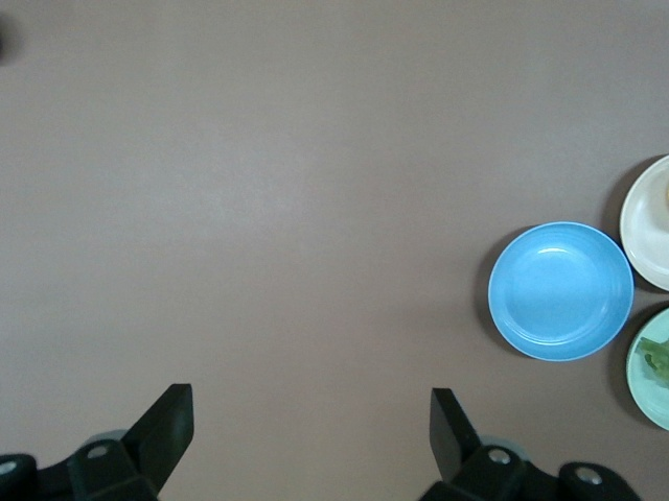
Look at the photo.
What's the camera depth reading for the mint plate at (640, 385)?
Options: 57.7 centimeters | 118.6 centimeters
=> 57.7 centimeters
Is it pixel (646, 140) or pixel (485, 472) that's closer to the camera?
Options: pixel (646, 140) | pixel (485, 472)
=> pixel (485, 472)
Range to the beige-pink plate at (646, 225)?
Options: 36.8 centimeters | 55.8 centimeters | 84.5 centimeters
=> 55.8 centimeters
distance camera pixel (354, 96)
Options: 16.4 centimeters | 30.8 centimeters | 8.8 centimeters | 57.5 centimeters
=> 57.5 centimeters
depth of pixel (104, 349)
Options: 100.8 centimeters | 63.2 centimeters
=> 63.2 centimeters
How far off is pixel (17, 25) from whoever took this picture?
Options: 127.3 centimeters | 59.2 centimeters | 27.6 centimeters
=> 59.2 centimeters
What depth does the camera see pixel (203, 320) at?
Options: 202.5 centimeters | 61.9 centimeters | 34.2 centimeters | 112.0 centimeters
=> 61.9 centimeters
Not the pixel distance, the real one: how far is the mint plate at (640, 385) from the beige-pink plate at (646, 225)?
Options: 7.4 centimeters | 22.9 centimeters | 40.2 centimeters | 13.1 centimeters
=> 22.9 centimeters
